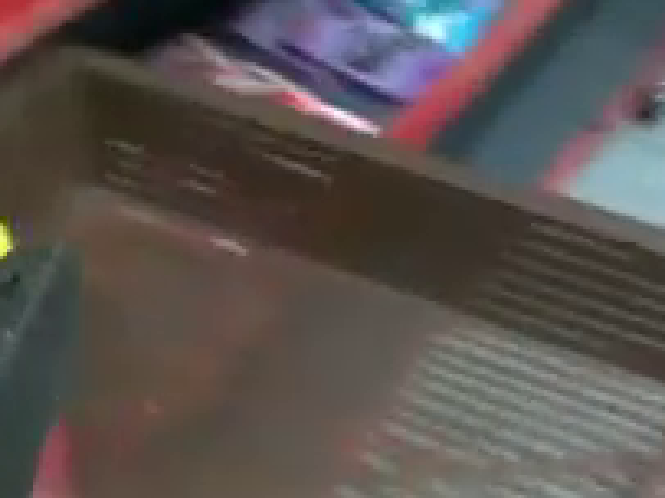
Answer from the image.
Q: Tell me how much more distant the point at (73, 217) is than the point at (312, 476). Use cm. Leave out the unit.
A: 10.6
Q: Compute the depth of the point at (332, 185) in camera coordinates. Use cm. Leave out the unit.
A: 54.1
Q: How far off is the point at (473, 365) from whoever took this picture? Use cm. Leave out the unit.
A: 52.3
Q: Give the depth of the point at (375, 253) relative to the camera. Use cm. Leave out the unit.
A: 54.8
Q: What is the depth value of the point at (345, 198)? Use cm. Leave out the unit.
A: 54.2
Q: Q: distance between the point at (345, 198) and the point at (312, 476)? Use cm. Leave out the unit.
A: 14.2
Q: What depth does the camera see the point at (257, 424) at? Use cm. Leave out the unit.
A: 49.9
